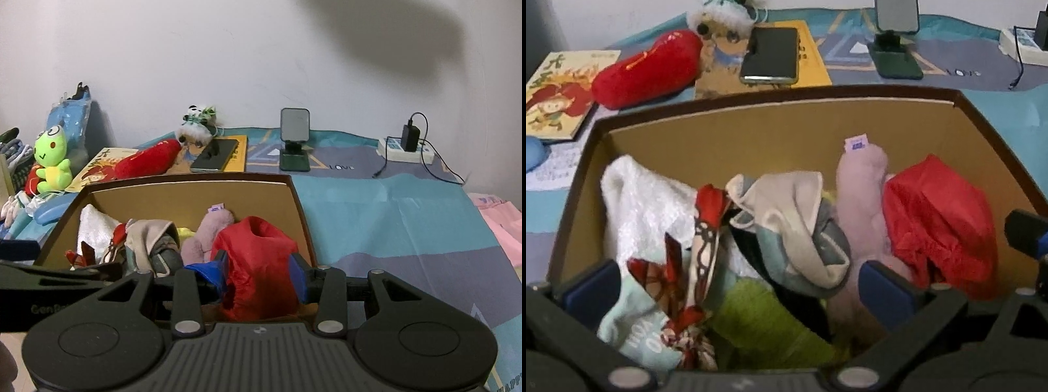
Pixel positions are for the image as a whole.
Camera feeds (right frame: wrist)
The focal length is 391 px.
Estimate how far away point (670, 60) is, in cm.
48.5
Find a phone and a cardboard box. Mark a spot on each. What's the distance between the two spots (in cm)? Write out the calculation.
Phone: pixel (771, 54), depth ≈ 53.1 cm
Cardboard box: pixel (996, 141), depth ≈ 25.2 cm
Offset in the image plane ≈ 20.7 cm
Depth offset = 53.1 - 25.2 = 27.9 cm
Total distance = sqrt(offset in the image plane^2 + depth offset^2) = sqrt(20.7^2 + 27.9^2) = 34.7 cm
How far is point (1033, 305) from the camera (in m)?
0.068
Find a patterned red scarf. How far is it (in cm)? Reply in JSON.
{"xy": [703, 240], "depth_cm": 23.6}
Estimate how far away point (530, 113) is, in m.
0.480
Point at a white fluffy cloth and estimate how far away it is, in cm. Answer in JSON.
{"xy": [650, 204], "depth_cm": 24.6}
